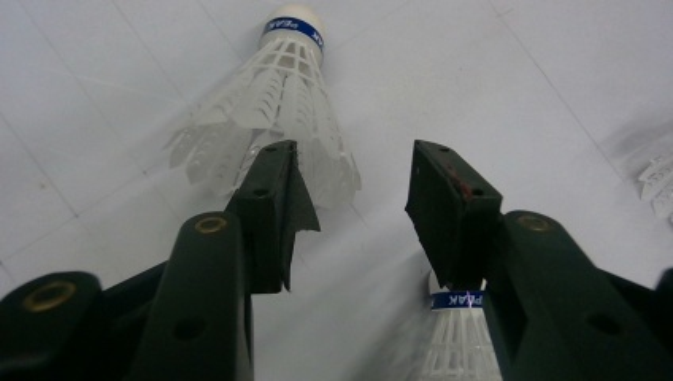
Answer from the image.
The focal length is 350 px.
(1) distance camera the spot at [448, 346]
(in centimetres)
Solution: The depth is 12.3 centimetres.
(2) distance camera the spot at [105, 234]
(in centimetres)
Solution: The depth is 13.3 centimetres.
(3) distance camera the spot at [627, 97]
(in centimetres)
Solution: The depth is 17.9 centimetres.
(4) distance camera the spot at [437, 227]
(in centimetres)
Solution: The depth is 9.2 centimetres.
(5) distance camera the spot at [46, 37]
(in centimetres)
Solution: The depth is 13.9 centimetres.
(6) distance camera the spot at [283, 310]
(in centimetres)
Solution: The depth is 14.0 centimetres.
